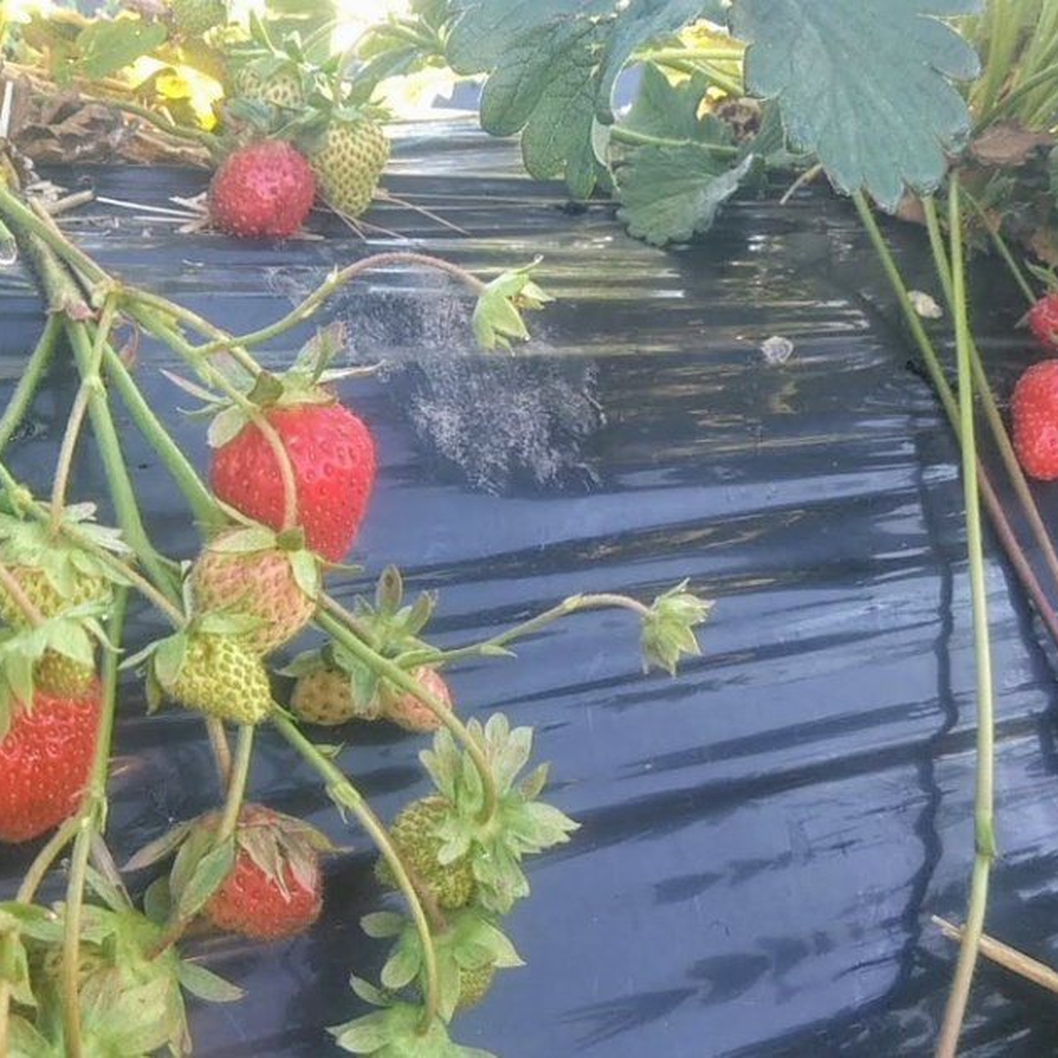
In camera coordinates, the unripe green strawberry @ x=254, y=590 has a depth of 300 mm.
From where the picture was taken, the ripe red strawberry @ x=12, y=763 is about 301 mm away.
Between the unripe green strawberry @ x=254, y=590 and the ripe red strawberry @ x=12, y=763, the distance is 54 mm.
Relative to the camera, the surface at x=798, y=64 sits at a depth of 387 mm.
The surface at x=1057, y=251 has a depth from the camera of 550 mm.
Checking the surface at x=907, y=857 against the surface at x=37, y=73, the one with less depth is the surface at x=907, y=857.
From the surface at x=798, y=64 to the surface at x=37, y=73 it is 230 mm.
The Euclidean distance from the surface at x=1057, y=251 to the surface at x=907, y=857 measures 238 mm.
